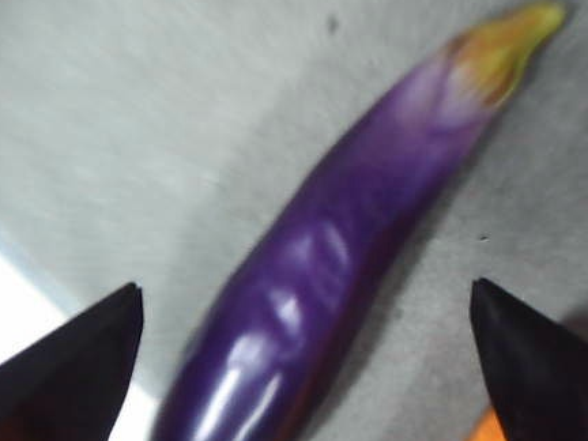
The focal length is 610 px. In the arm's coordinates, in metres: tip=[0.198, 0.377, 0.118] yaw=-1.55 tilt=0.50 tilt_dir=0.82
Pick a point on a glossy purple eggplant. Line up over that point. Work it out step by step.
Glossy purple eggplant: at (260, 365)
Going straight down, the gripper lands at: (388, 246)
Gap right in the picture: about -0.032 m
Gap up in the picture: about -0.034 m
Picture right, in the arm's axes = (cos(yaw), sin(yaw)) = (cos(-1.55), sin(-1.55)) = (0.021, -1.000)
Picture up, in the arm's axes = (-sin(yaw), cos(yaw)) = (1.000, 0.021)
Move = gap right * picture right + gap up * picture up = -0.032 * (0.021, -1.000) + (-0.034) * (1.000, 0.021) = (-0.035, 0.031) m
New position = tip + move = (0.198, 0.377) + (-0.035, 0.031) = (0.163, 0.408) m
Length of the move = sqrt((-0.035)^2 + 0.031^2) = 0.047 m
Lined up to begin with (within 0.02 m)? 0.047 >= 0.02, so no
